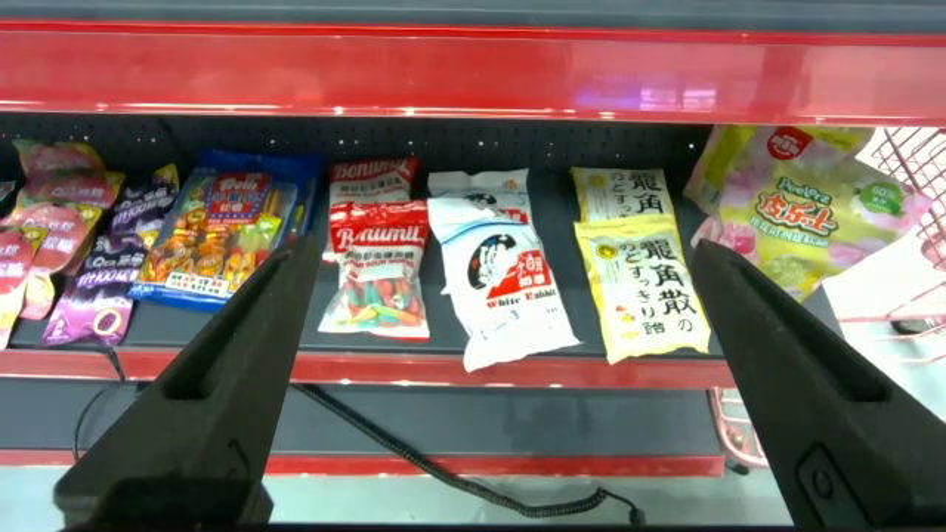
### Sanity check: how long is the white candy bag @ (500, 281) really?
Approx. 17.5 cm.

### How much is the width of the white candy bag @ (500, 281)?
Approx. 11.6 cm.

